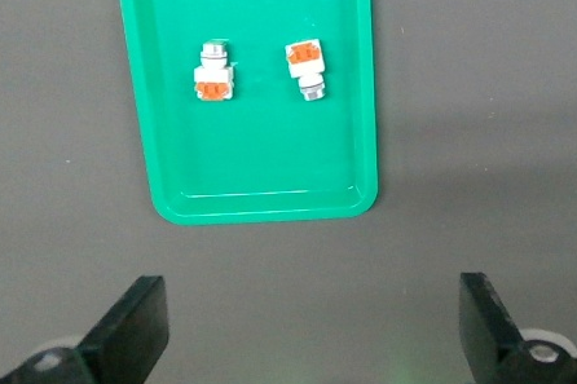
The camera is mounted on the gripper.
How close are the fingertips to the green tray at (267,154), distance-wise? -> 44 cm
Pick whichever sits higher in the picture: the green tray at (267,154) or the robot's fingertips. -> the green tray at (267,154)
